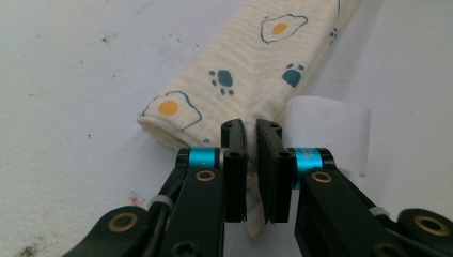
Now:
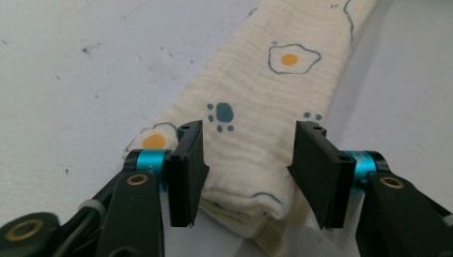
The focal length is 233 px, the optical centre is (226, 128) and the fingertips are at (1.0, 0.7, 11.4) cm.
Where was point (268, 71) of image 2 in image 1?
[260, 42]
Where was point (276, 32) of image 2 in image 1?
[267, 8]
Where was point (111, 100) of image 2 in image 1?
[126, 79]
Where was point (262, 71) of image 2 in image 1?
[255, 44]
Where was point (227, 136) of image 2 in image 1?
[229, 99]
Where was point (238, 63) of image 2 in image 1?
[234, 38]
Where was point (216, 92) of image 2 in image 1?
[216, 62]
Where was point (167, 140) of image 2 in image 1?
[179, 105]
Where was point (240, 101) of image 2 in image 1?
[238, 69]
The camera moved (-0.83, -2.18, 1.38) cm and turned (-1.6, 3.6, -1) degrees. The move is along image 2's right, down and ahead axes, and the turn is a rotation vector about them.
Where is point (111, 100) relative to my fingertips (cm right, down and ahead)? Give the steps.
Match in image 1: (126, 79)
Lens distortion: small
Without the rotation = (126, 79) rotated by (1.6, -3.6, 1) degrees = (108, 69)
Parallax in y = 69 − 100 = -31 px
Pixels from centre = 69 − 128 = -59 px
Depth = (focal length × move down − pixels from centre × move ahead) ÷ parallax = (233 × (-2.18) − (-59) × 1.38) ÷ (-31) = (-507.94 − (-81.42)) ÷ (-31) = -426.52 ÷ (-31) = 13.8 cm
Right of the camera = (x − centre x) × depth ÷ focal length = (111 − 226) × 13.8 ÷ 233 = -6.8 cm
Down from the camera = (y − centre y) × depth ÷ focal length = (100 − 128) × 13.8 ÷ 233 = -1.7 cm
From the fingertips = (right, down, depth) − fingertips = (-6.8, -1.7, 13.8) − (1.0, 0.7, 11.4) = (-7.8, -2.4, 2.4) cm
Would the fingertips close on that exact spot? no
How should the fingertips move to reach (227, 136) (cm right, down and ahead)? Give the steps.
Match in image 1: (229, 99)
Lens distortion: small
Without the rotation = (229, 99) rotated by (1.6, -3.6, 1) degrees = (215, 92)
Parallax in y = 92 − 136 = -44 px
Pixels from centre = 92 − 128 = -36 px
Depth = (focal length × move down − pixels from centre × move ahead) ÷ parallax = (233 × (-2.18) − (-36) × 1.38) ÷ (-44) = (-507.94 − (-49.68)) ÷ (-44) = -458.26 ÷ (-44) = 10.4 cm
Right of the camera = (x − centre x) × depth ÷ focal length = (227 − 226) × 10.4 ÷ 233 = 0.0 cm
Down from the camera = (y − centre y) × depth ÷ focal length = (136 − 128) × 10.4 ÷ 233 = 0.4 cm
From the fingertips = (right, down, depth) − fingertips = (0.0, 0.4, 10.4) − (1.0, 0.7, 11.4) = (-1.0, -0.3, -1.0) cm
Would the fingertips close on that exact spot? yes
